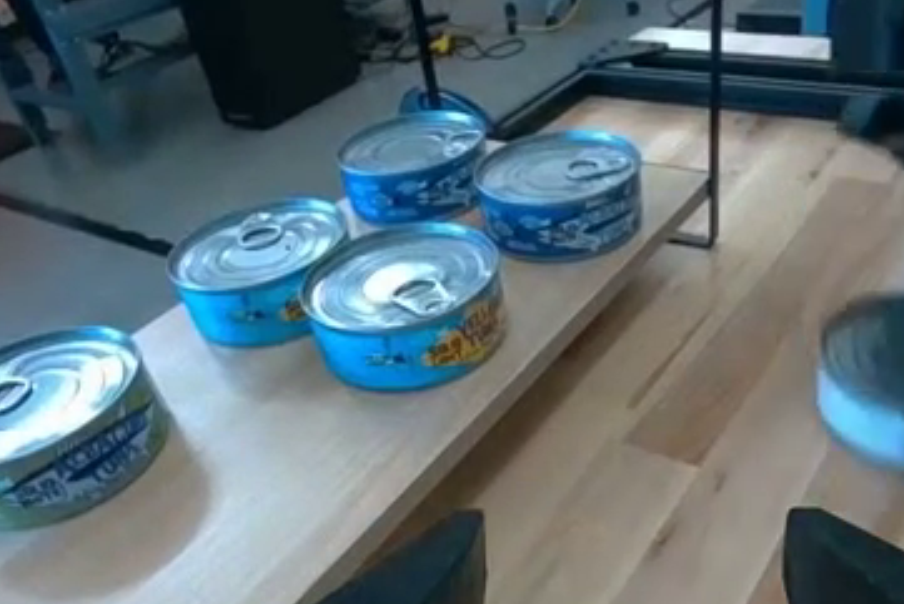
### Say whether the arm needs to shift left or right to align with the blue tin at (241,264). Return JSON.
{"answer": "left"}

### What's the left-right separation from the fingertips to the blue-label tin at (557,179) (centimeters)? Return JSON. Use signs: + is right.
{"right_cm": -1.8}

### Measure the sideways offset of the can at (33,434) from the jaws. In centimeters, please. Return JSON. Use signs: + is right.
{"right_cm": -20.3}

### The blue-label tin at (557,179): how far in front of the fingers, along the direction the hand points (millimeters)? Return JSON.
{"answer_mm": 323}

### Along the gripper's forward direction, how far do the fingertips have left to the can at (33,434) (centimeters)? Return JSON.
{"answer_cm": 17.0}

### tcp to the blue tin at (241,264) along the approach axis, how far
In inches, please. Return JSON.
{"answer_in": 10.9}

